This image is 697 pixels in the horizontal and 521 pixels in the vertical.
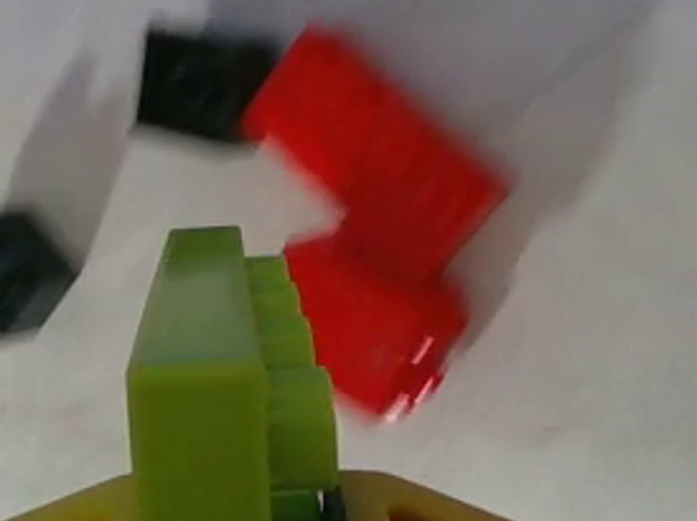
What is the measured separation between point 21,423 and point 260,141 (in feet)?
0.468

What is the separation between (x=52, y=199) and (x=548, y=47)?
0.548ft

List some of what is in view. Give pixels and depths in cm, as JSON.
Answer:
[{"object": "lime-green brick", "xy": [199, 484], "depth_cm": 7.3}]

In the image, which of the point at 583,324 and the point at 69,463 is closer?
the point at 583,324

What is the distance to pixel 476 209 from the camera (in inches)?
9.49

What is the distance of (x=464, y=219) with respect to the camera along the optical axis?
241 millimetres

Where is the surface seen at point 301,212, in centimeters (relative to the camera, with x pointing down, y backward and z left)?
(-1.4, -28.1, 1.4)

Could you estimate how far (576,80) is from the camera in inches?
9.57

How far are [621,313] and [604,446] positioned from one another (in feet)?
0.108

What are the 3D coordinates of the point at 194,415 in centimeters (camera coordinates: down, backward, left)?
(1.1, -7.2, 1.1)

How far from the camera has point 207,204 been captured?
29.4 cm

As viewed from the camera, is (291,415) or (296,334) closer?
(291,415)

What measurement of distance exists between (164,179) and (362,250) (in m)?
0.078

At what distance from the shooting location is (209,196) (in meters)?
0.293

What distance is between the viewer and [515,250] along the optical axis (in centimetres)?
25.6

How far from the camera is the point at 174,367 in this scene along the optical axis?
0.071 m

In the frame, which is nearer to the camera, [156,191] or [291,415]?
[291,415]

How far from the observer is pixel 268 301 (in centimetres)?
11.3
